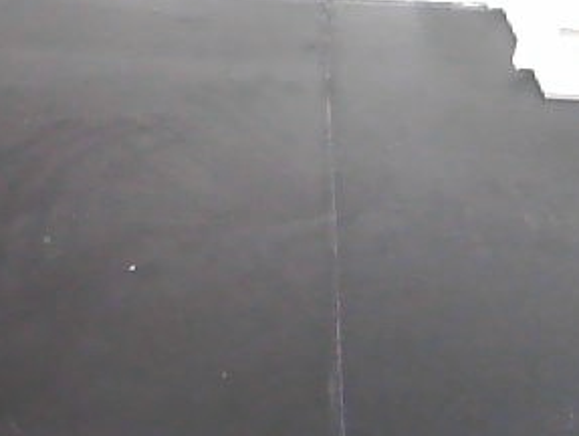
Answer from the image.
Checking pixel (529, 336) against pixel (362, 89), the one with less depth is pixel (529, 336).
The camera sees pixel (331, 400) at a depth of 37.9 centimetres.
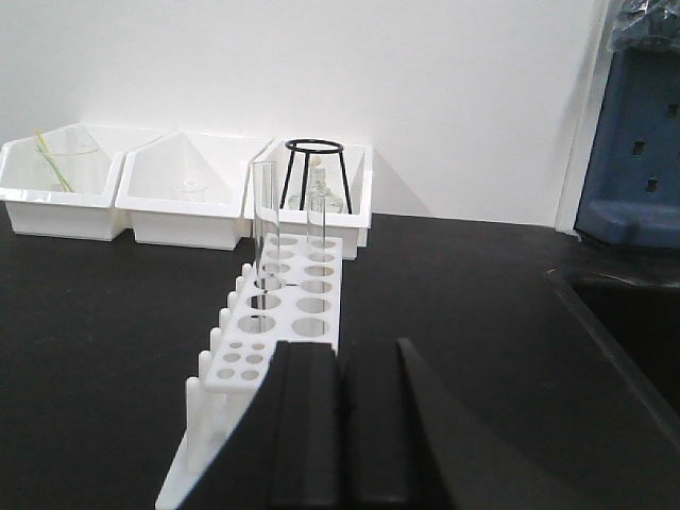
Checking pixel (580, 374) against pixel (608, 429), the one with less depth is pixel (608, 429).
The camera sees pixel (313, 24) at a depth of 77.8 centimetres.
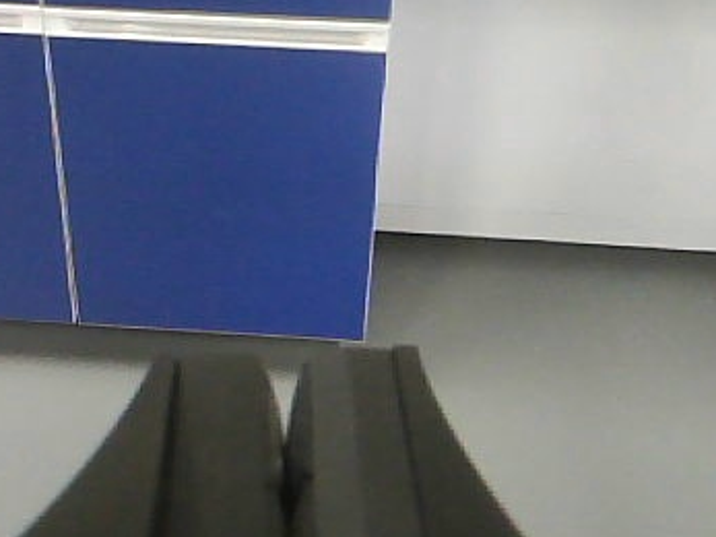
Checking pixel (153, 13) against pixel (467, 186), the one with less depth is pixel (153, 13).
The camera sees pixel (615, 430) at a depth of 135.8 centimetres.
